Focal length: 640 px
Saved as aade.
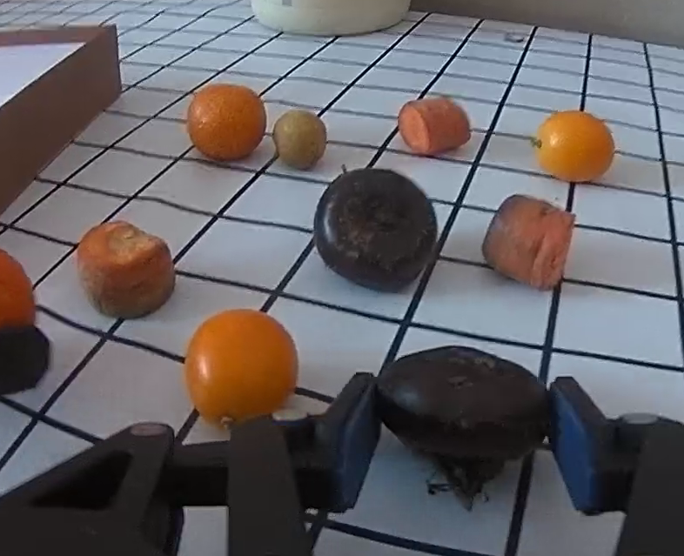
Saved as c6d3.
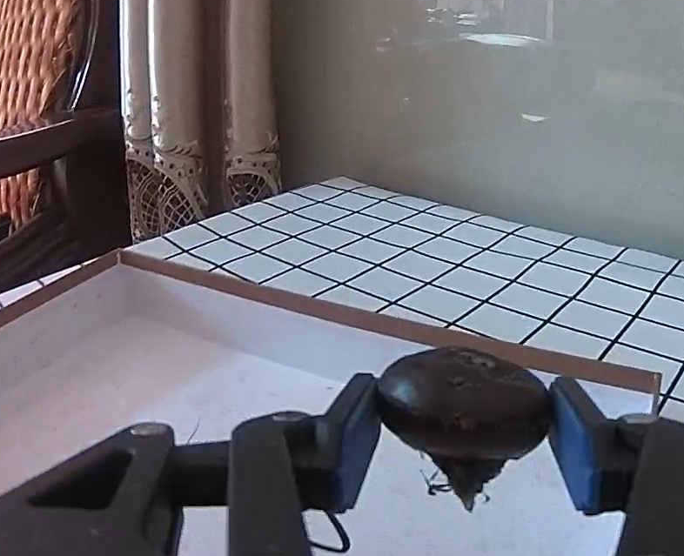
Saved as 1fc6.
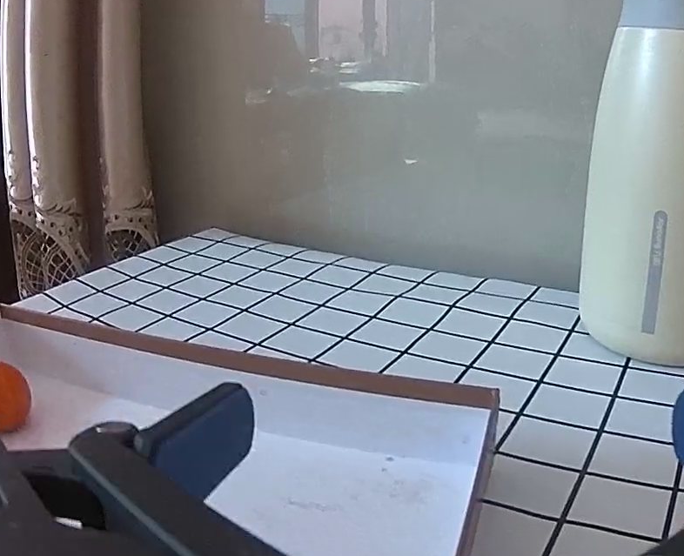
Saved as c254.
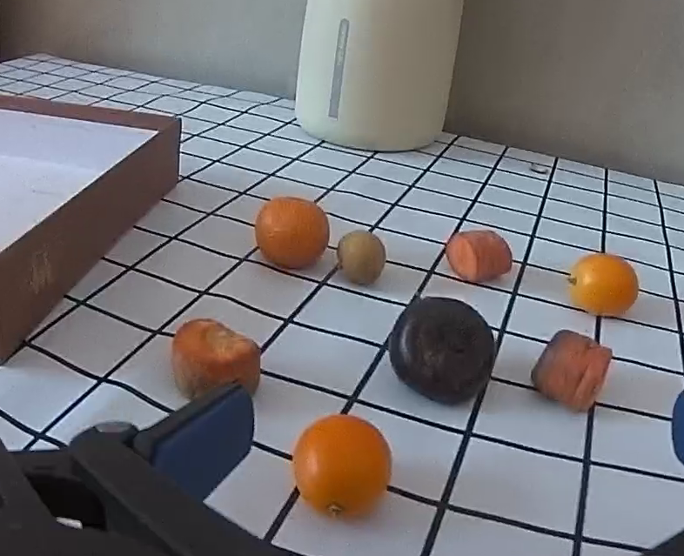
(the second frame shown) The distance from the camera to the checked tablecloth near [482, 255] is 49.5 centimeters.
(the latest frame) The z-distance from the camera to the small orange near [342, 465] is 19.1 centimeters.
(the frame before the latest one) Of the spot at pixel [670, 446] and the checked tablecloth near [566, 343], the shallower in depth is the spot at pixel [670, 446].
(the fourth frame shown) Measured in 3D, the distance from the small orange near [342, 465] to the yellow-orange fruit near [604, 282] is 18.5 centimeters.
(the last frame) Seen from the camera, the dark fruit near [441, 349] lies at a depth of 24.8 centimeters.
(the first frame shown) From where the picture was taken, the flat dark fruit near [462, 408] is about 12.7 centimeters away.
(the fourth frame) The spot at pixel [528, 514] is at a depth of 20.5 centimeters.
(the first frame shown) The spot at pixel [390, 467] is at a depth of 16.6 centimeters.
